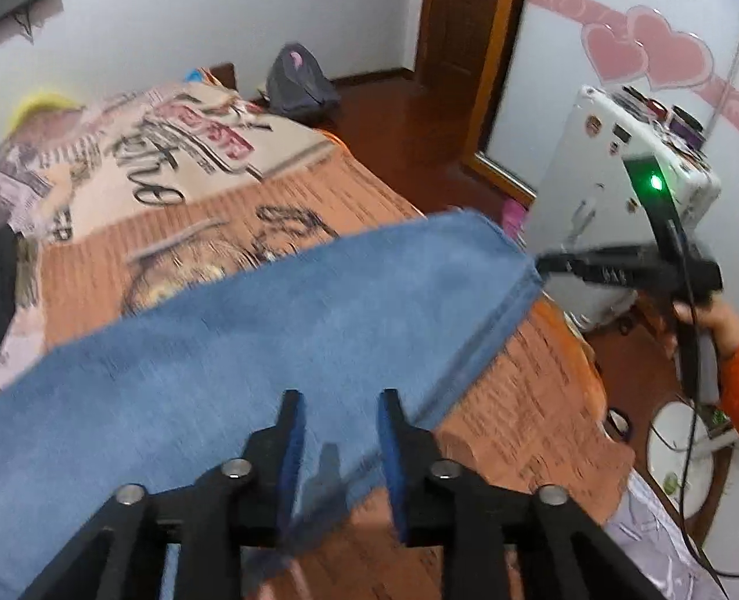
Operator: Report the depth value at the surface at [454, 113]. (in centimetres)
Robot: 173.4
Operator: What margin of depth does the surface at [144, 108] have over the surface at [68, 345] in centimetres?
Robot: 30.3
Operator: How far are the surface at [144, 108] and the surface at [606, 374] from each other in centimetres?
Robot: 127.9
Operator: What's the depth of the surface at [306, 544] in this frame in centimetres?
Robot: 12.9
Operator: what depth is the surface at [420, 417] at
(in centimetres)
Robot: 20.0
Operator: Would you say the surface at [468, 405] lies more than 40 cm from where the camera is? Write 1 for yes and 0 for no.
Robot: 0
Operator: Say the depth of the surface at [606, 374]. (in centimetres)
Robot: 85.4
